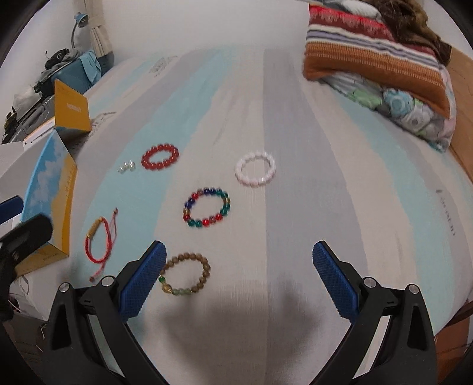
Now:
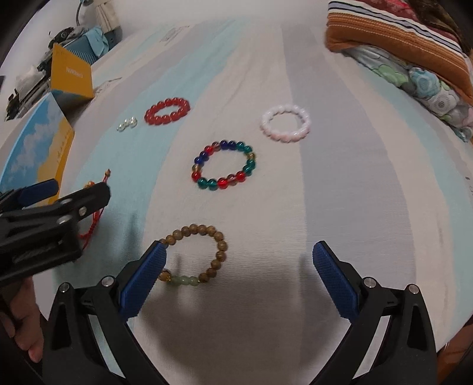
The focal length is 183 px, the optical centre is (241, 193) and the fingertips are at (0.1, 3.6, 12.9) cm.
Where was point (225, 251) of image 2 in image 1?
[209, 271]
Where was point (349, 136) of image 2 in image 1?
[311, 174]
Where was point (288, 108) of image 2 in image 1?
[258, 154]
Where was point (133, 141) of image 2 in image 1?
[133, 183]
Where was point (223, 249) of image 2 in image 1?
[207, 270]
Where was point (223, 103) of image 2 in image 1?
[206, 150]
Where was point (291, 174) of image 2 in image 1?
[257, 214]
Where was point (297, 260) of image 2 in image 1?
[261, 279]
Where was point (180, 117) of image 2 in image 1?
[171, 164]
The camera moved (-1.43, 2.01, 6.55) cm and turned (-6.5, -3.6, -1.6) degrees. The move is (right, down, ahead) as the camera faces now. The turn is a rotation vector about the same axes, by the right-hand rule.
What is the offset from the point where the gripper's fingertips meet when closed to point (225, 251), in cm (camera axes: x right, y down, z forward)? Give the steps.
Match in image 1: (209, 271)
Lens distortion: small
Corrected for the turn = (209, 271) rotated by (6.5, 3.6, 1.6) degrees = (220, 246)
Disparity in x = 220 - 225 = -5 px, too small to triangulate
Depth by eye ≈ 14.5 cm
Right of the camera ≈ -1.3 cm
Down from the camera ≈ 4.8 cm
From the fingertips = (right, down, depth) - fingertips = (-1.3, 4.8, 14.5) - (0.1, 3.6, 12.9) = (-1.4, 1.2, 1.6) cm
Is that point where the fingertips would close? maybe
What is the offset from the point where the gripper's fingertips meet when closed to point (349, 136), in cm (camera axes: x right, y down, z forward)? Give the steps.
Match in image 1: (311, 174)
Lens distortion: too large to triangulate
Depth by eye ≈ 21.7 cm
Right of the camera ≈ 15.4 cm
Down from the camera ≈ -8.1 cm
From the fingertips = (right, down, depth) - fingertips = (15.4, -8.1, 21.7) - (0.1, 3.6, 12.9) = (15.3, -11.7, 8.8) cm
Is that point where the fingertips would close? no
